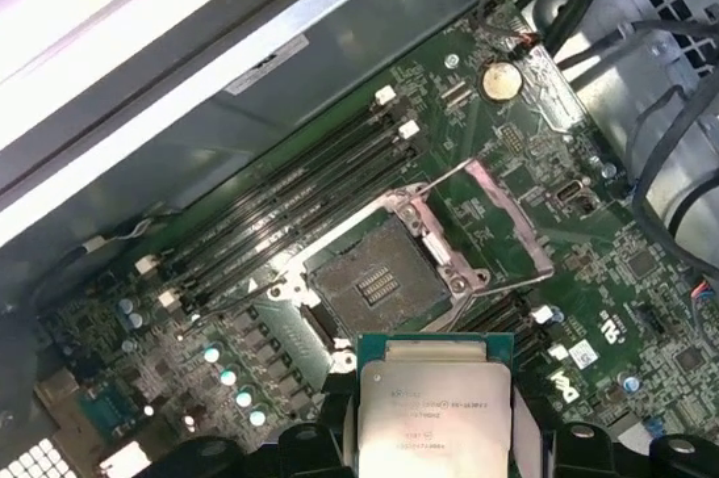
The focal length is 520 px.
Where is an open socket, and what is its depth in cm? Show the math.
Location: (380, 284)
Edge pixels: (378, 197), (424, 312)
Apparent span = √((424 − 378)² + (312 − 197)²) = 124 px
Actual span ≈ 6.6 cm
Distance from the camera = focal length × actual span / apparent span = 520 × 6.6 / 124 = 27.7 cm
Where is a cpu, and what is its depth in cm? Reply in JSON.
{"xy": [434, 409], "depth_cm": 14.2}
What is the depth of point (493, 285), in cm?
28.1
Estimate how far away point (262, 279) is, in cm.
27.9
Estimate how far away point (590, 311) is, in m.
0.28
